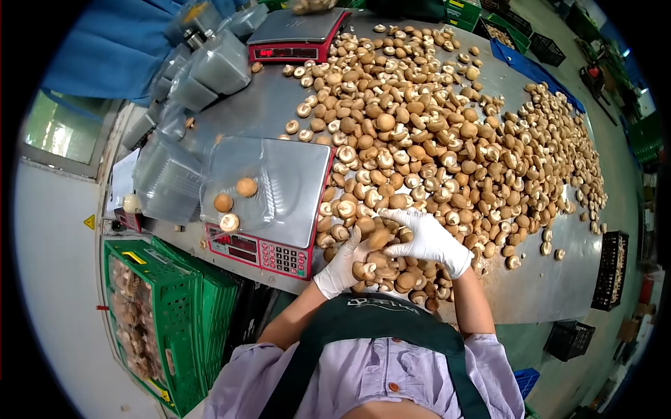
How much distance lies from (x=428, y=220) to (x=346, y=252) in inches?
5.92

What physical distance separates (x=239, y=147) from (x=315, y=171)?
0.205 metres

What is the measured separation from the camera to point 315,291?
0.378m

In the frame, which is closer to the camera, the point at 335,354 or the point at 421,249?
the point at 335,354

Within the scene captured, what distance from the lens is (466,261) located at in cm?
29.8

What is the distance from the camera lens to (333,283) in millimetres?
379

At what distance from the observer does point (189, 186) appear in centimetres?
43.2

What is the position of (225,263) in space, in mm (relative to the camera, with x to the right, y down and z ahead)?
(-333, 139, 534)

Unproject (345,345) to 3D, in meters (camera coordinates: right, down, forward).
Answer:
(0.003, 0.158, 0.225)

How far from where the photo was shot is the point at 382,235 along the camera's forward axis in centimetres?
37.4

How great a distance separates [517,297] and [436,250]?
1.369 ft

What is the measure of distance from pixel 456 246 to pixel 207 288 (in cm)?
68.0

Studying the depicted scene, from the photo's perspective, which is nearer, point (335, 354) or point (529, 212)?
point (335, 354)

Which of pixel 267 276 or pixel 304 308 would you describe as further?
pixel 267 276

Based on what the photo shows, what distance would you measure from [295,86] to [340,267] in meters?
0.546

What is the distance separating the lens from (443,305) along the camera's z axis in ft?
1.544

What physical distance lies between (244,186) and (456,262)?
415 millimetres

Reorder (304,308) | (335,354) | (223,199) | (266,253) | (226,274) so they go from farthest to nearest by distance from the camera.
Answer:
(226,274) > (266,253) > (223,199) > (304,308) > (335,354)

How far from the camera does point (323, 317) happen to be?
0.292 m

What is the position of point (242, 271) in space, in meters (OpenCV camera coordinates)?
(-0.274, 0.155, 0.524)

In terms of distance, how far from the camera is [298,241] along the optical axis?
419mm

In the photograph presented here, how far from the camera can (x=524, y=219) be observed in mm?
442

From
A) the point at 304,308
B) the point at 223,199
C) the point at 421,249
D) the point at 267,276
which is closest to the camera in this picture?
the point at 421,249
